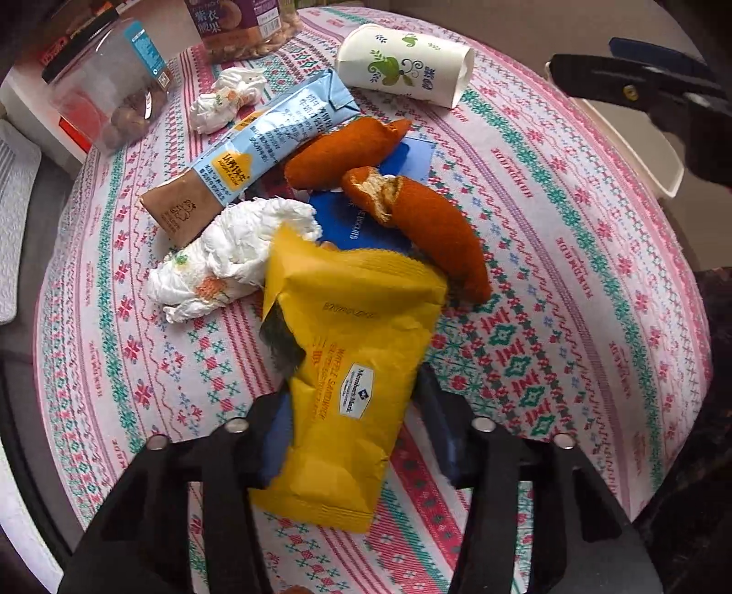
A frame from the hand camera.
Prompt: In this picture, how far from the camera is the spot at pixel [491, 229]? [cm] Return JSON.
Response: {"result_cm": 14.0}

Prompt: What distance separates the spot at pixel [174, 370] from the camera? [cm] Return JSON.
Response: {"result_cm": 12.7}

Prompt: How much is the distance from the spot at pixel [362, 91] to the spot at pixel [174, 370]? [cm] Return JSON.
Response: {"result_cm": 23.2}

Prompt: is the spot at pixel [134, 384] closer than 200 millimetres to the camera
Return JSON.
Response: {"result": true}

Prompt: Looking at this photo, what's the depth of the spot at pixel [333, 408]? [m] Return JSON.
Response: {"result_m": 0.104}

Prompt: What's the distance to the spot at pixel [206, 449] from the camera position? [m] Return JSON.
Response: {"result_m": 0.063}

